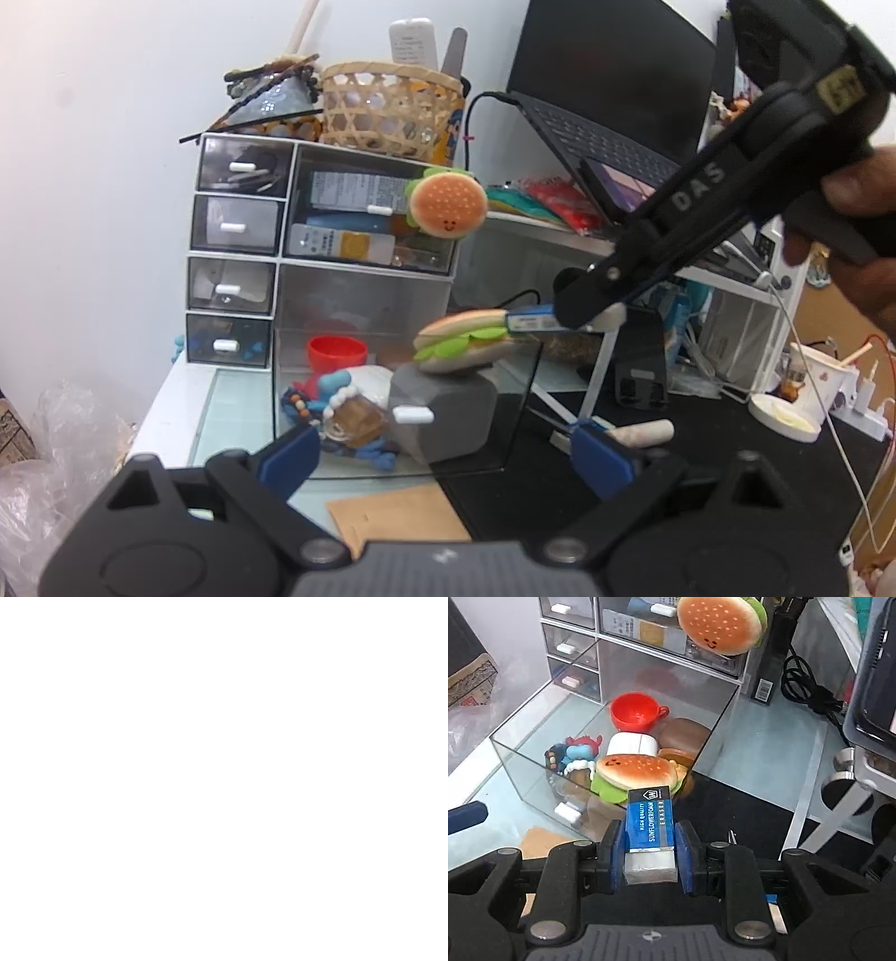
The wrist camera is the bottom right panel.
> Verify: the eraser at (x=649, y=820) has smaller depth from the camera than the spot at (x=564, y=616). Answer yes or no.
Yes
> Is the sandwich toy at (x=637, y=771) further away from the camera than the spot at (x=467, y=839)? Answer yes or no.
No
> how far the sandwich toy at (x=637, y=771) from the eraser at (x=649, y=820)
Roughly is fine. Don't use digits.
Eighty-two millimetres
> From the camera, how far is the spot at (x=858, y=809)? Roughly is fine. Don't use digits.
One hundred seventy-nine millimetres
